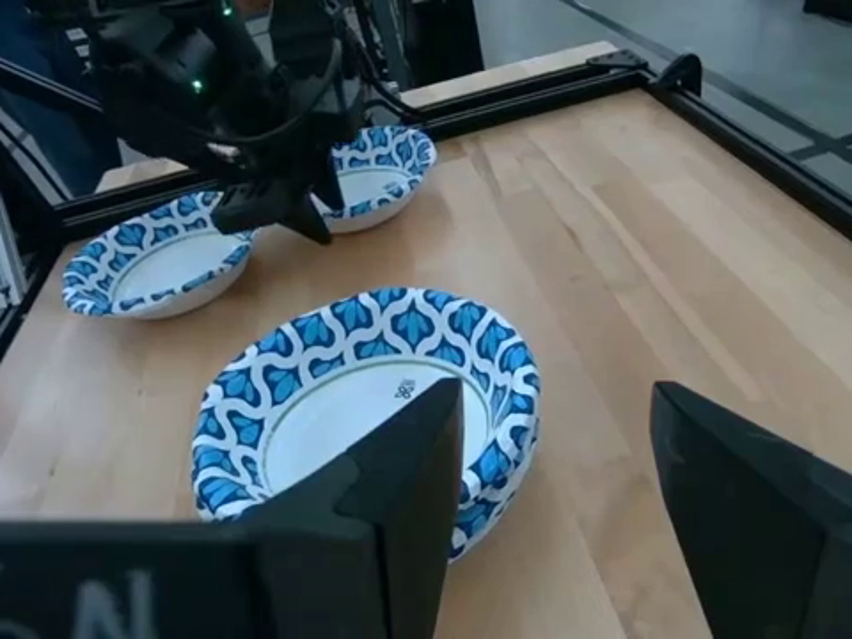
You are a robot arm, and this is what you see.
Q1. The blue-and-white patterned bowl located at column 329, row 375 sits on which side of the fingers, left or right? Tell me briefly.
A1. Looks like left.

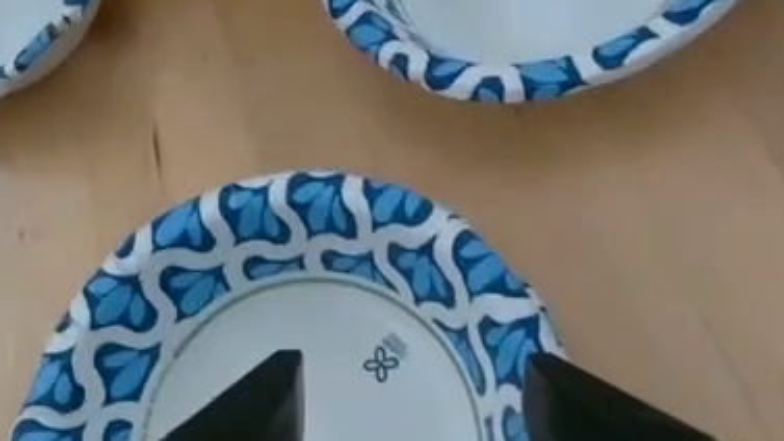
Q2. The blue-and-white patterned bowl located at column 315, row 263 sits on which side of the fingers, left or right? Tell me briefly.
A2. Looks like left.

